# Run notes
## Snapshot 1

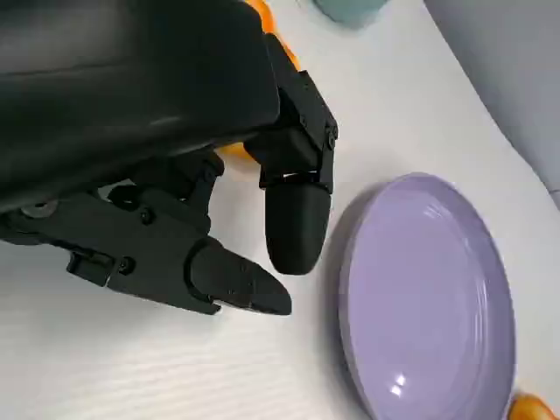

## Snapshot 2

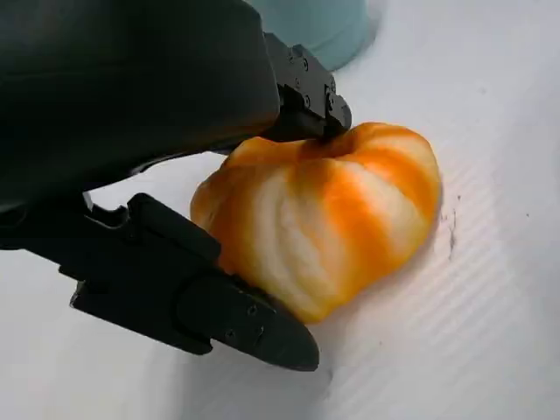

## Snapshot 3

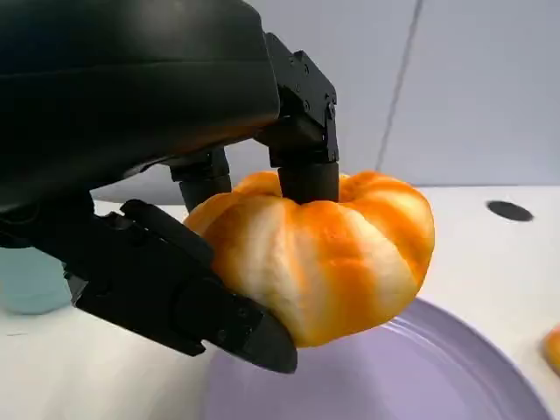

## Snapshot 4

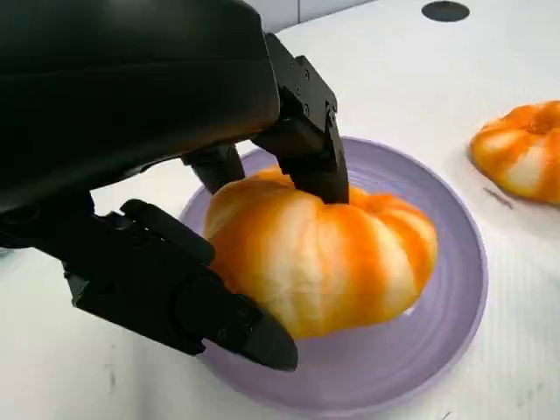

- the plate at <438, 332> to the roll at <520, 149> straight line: 145 millimetres.
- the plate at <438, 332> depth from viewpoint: 194 millimetres.
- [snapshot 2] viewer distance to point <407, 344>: 118 millimetres.
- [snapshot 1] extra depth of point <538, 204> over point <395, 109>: 131 millimetres.
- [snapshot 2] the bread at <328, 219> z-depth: 112 millimetres.
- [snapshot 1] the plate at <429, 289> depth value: 269 millimetres.
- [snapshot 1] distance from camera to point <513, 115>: 420 millimetres.
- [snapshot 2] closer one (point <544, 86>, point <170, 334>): Point <170, 334>.
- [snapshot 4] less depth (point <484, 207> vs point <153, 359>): Point <153, 359>.
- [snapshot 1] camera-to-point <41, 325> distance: 134 millimetres.
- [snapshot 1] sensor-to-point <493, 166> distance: 384 millimetres.
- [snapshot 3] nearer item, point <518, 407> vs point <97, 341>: Point <518, 407>.
